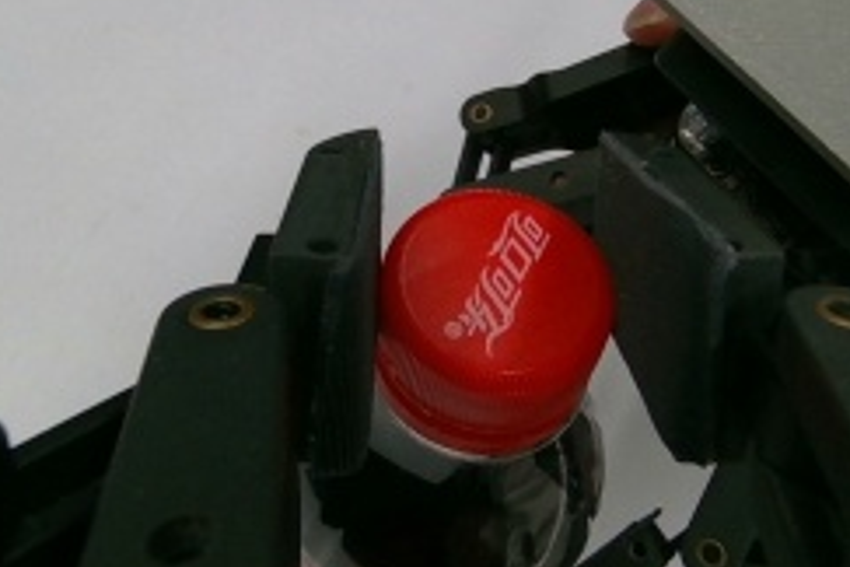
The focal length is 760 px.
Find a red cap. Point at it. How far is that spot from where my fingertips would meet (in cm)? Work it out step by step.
Where the fingertips would meet: at (502, 239), depth ≈ 11.4 cm
Red cap: at (494, 316), depth ≈ 9.0 cm
Forward = object depth − fingertip depth = 9.0 − 11.4 = -2.4 cm
Right of the fingertips ≈ -0.3 cm
Down from the fingertips ≈ 0.8 cm
Total distance = √(forward² + right² + down²) = √((-2.4)² + (-0.3)² + 0.8²) = 2.5 cm
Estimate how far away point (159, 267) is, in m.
0.30
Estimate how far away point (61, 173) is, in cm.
31.6
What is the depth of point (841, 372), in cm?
6.5
